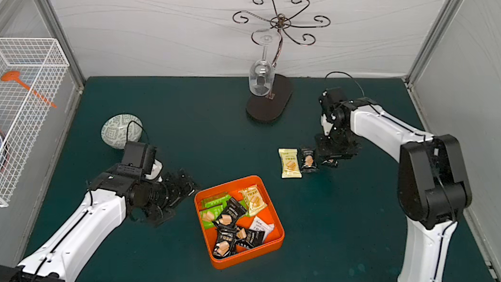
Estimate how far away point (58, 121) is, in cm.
117.8
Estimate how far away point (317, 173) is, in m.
1.011
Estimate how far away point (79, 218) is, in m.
0.521
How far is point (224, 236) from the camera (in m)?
0.836
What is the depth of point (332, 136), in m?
0.852
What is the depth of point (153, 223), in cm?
76.5
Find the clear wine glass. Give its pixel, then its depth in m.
(262, 74), 0.966 m
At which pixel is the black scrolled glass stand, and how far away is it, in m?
(266, 108), 1.153 m
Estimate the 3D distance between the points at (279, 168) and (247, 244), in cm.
24.9
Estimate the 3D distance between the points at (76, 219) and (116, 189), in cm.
9.0
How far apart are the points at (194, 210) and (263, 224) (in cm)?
17.9
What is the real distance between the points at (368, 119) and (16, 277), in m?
0.621
